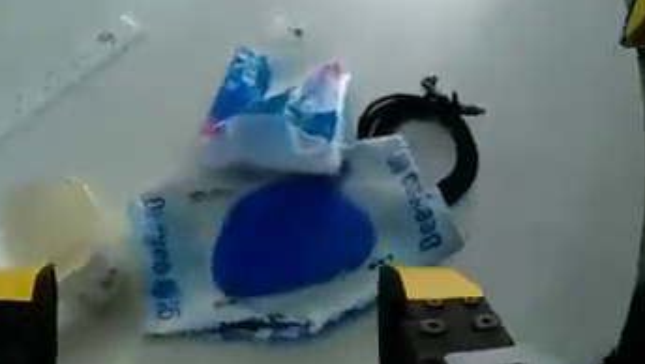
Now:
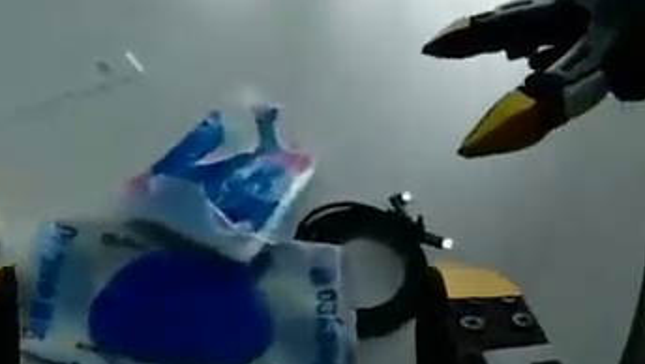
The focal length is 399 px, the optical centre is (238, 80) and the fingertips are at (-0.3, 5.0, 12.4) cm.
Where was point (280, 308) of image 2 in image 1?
[373, 204]
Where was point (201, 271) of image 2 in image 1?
[293, 195]
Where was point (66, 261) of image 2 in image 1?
[168, 232]
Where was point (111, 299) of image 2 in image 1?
[225, 250]
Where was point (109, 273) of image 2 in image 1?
[215, 227]
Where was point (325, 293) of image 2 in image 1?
[408, 178]
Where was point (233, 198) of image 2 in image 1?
[300, 119]
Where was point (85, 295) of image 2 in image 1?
[200, 257]
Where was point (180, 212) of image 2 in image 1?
[267, 145]
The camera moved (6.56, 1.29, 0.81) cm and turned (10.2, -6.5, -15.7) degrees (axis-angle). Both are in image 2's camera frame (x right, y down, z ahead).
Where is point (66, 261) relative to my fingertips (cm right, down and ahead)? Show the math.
In image 1: (168, 232)
Lens distortion: too large to triangulate
Depth ≈ 24.0 cm
Right of the camera ≈ -12.1 cm
Down from the camera ≈ 12.7 cm
From the fingertips = (right, down, depth) − fingertips = (-12.1, 12.7, 24.0) − (-0.3, 5.0, 12.4) = (-11.8, 7.7, 11.6) cm
Between the fingers? no
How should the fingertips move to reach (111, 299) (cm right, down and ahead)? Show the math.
In image 1: (225, 250)
Lens distortion: too large to triangulate
Depth ≈ 22.6 cm
Right of the camera ≈ -8.4 cm
Down from the camera ≈ 14.5 cm
From the fingertips = (right, down, depth) − fingertips = (-8.4, 14.5, 22.6) − (-0.3, 5.0, 12.4) = (-8.1, 9.5, 10.2) cm
Between the fingers? no
